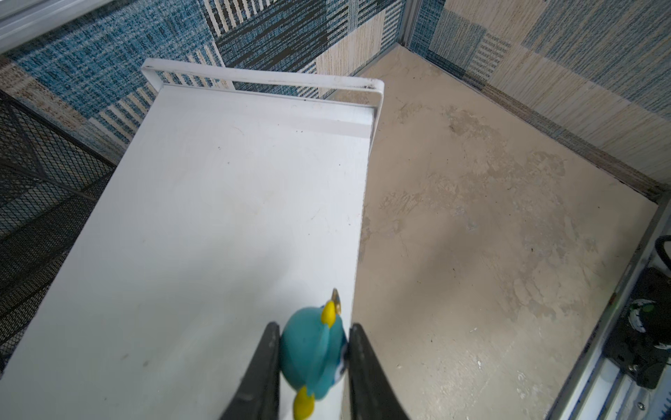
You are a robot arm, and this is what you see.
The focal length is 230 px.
Need depth of the teal-hooded figurine near [312, 349] from the camera. Use cm. Estimated at 7.9 cm.
Report the point-to-point distance between the spot at pixel [58, 387] and the spot at pixel [239, 364]. Use cm. Best guess: 10.3 cm.
How far is it from the teal-hooded figurine near [312, 349] over to the spot at pixel [143, 168]? Use cm. Close to 18.9 cm.
whats closer to the camera the spot at pixel [239, 364] or the spot at pixel [157, 194] The spot at pixel [239, 364] sits closer.
Checking: how far is the spot at pixel [117, 61] from the spot at pixel [246, 125]? Use cm. Roughly 26.6 cm in a straight line.
Please report the distance between the lens and the spot at pixel [143, 168]. Use cm. The depth is 18.7 cm.
Does the camera see the spot at pixel [117, 61] from a shorter distance than the spot at pixel [277, 268]? No.
